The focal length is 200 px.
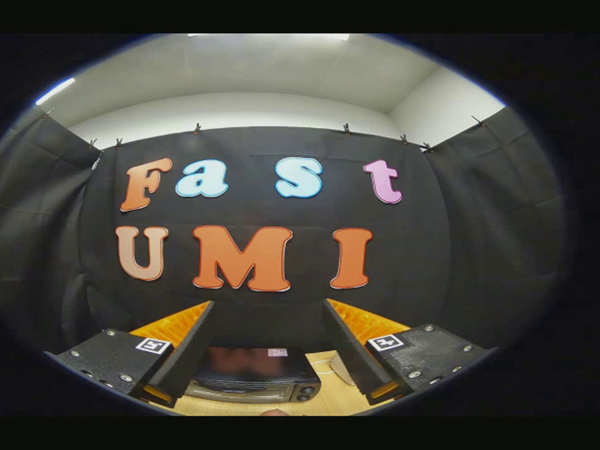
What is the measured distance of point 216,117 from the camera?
45.97 inches

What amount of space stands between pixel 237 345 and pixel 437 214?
1071 mm

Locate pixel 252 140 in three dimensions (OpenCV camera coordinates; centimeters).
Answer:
(-17.8, -39.1, 73.7)

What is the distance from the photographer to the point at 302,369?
411 millimetres

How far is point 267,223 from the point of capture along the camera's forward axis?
0.691 m

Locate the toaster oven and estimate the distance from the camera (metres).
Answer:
(254, 375), 0.368 metres

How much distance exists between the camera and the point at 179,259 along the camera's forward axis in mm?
624

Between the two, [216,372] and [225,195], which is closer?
[216,372]

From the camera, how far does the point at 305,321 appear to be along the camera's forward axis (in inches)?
25.98

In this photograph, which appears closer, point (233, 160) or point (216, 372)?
point (216, 372)

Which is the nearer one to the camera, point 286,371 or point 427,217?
point 286,371

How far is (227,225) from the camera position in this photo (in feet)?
2.194

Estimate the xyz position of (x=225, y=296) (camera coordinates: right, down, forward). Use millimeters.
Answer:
(-251, 284, 630)

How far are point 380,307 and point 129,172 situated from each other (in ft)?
4.083

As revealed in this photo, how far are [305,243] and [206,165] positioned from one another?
0.498 meters

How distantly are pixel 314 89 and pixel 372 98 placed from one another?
1.780ft

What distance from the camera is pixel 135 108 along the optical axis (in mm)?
1029

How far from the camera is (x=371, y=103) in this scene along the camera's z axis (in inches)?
58.29
